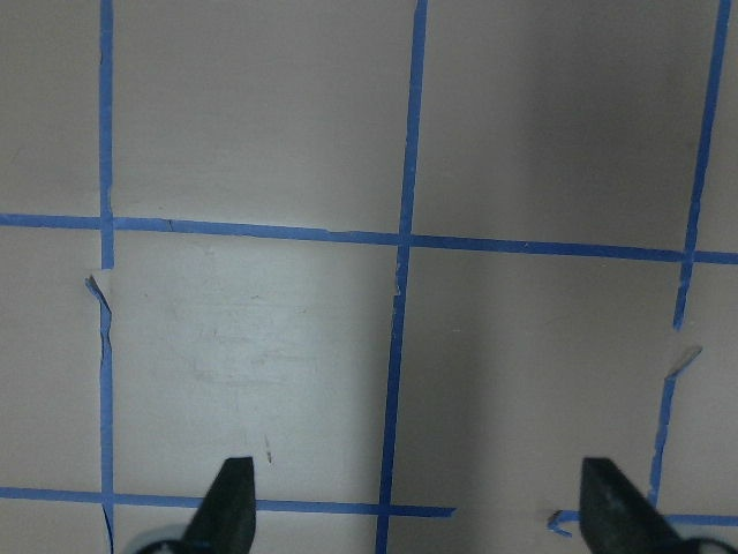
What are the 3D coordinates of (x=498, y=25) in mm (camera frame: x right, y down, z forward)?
(100, -200, 422)

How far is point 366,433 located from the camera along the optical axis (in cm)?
46.5

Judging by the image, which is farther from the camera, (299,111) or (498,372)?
(498,372)

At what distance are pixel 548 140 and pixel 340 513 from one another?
0.365m

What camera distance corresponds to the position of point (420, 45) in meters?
0.421

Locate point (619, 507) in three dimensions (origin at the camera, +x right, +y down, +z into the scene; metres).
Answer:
(0.056, 0.052, 0.122)

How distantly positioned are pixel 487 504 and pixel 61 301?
1.326ft

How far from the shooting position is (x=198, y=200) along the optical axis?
17.04 inches

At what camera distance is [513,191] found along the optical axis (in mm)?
440

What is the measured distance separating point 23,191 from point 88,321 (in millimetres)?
116

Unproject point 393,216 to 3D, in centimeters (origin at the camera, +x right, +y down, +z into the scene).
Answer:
(1.8, -5.2, 43.9)

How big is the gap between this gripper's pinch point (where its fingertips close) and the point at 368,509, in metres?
0.347

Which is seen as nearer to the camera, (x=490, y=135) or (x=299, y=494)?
(x=490, y=135)

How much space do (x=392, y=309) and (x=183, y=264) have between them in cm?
17.6

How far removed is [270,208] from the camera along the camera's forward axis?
0.435 meters

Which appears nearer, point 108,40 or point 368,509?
point 108,40

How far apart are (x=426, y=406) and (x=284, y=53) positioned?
1.025 ft

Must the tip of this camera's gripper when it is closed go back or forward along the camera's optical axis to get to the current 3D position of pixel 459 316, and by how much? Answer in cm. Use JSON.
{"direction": "forward", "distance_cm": 29.3}

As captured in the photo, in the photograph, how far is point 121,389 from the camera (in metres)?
0.452

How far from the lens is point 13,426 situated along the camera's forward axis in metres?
0.454

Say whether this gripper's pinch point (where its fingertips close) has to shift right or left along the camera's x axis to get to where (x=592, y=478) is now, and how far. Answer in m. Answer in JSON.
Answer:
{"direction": "right", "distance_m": 0.044}

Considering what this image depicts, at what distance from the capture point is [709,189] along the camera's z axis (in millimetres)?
445

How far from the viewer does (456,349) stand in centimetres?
45.7

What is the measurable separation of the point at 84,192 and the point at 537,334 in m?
0.391

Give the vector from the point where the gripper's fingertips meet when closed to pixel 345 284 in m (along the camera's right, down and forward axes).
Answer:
(-0.035, -0.053, 0.286)
